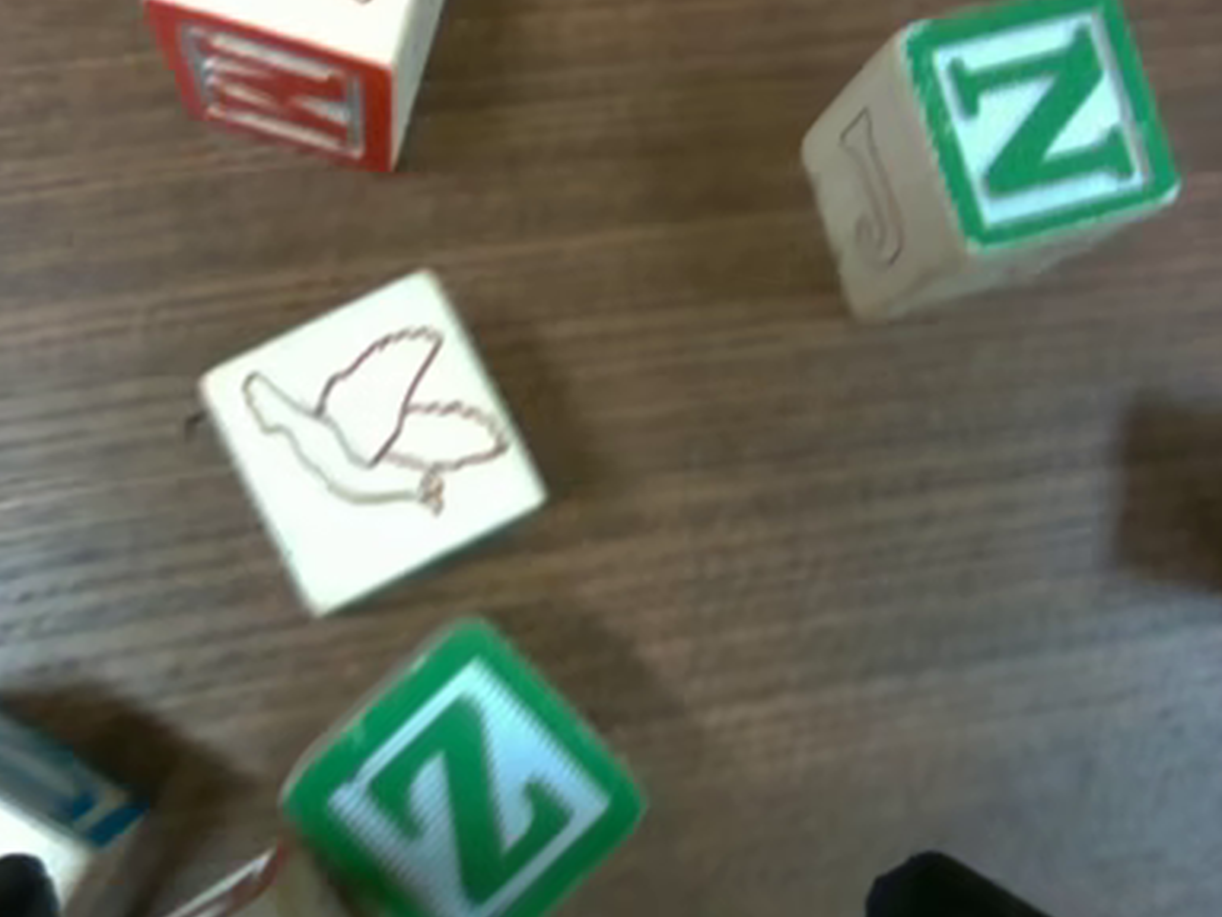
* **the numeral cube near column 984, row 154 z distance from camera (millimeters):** 122
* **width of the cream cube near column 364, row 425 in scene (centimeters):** 2.9
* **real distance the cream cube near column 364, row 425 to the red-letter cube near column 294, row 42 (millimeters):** 45
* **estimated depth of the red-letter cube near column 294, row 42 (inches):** 4.6
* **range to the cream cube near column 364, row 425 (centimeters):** 11.5
